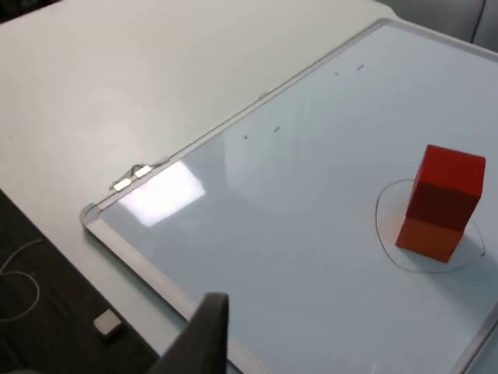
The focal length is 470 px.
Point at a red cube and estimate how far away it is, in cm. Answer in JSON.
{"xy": [447, 188], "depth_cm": 38.8}
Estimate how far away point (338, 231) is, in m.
0.489
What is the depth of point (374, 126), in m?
0.602
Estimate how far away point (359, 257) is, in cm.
46.6
